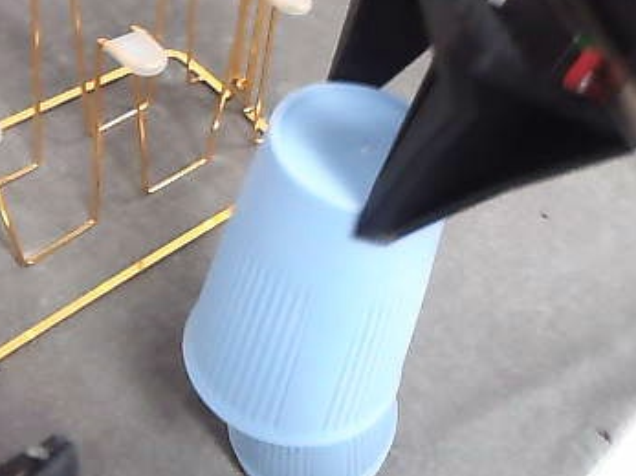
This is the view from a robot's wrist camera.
Along the direction of approach, how far does the blue cup lie ahead of the tips, in m? Answer: 0.150m
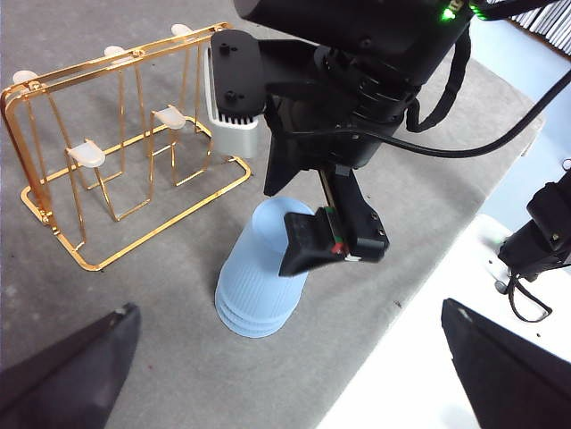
Along the direction of approach, how far does the blue cup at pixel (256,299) lie ahead of the tips, in m? Answer: 0.204m
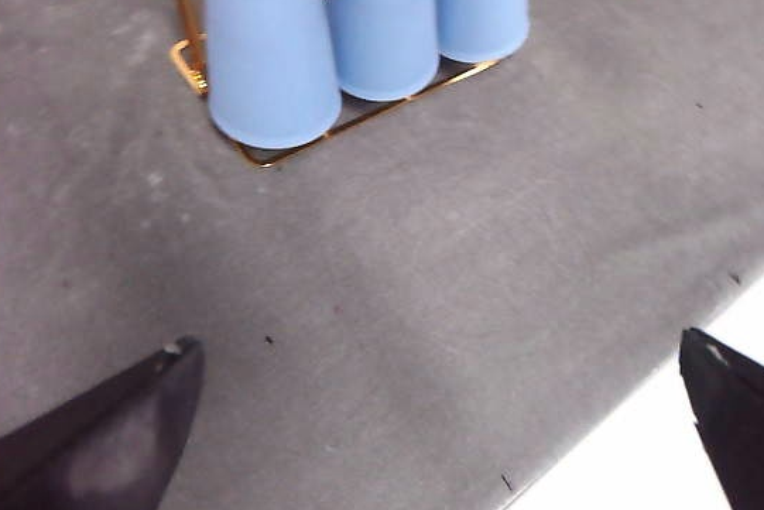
Along the direction of approach, how far does the blue cup at pixel (274,98) lie ahead of the tips, in m? Answer: 0.263m
